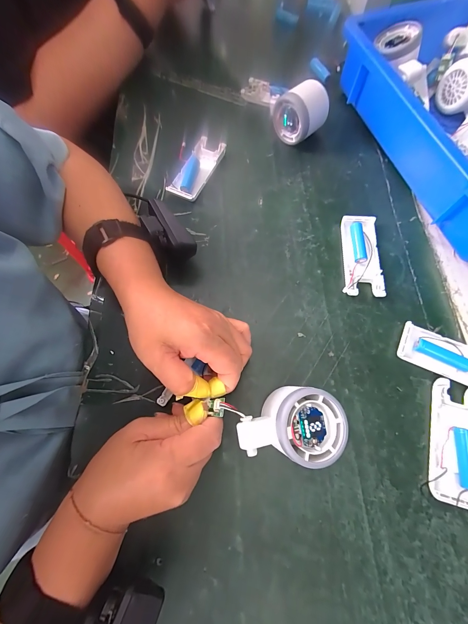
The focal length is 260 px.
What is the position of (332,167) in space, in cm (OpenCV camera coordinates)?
(13.6, -20.0, 35.8)

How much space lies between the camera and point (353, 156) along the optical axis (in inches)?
14.12

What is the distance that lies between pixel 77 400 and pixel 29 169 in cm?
22.1

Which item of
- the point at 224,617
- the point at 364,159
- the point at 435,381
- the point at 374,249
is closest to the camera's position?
the point at 224,617

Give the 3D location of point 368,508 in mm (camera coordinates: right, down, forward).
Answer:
(121, 176, 231)

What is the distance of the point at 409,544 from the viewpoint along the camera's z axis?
0.222 meters

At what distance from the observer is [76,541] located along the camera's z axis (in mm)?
183

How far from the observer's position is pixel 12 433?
8.53 inches

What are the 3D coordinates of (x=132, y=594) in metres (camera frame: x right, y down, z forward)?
(-0.069, 0.191, 0.174)

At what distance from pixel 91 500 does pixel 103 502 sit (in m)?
0.011

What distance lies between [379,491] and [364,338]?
0.467ft

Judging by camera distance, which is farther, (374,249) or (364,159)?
(364,159)

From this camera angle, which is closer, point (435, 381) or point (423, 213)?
point (435, 381)

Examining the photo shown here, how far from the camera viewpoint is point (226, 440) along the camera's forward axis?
0.252 meters

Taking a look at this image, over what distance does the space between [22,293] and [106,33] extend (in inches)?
15.77

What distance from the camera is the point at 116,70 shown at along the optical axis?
40.0 centimetres

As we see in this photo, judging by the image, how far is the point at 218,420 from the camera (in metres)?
0.211

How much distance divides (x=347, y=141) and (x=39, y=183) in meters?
0.388

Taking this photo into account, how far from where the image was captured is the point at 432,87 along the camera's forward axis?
380mm

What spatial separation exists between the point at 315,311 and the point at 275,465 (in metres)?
0.162

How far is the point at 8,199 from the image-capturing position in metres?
0.219

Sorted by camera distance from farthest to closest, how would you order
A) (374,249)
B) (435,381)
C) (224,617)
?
(374,249)
(435,381)
(224,617)

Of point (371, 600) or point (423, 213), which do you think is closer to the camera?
point (371, 600)
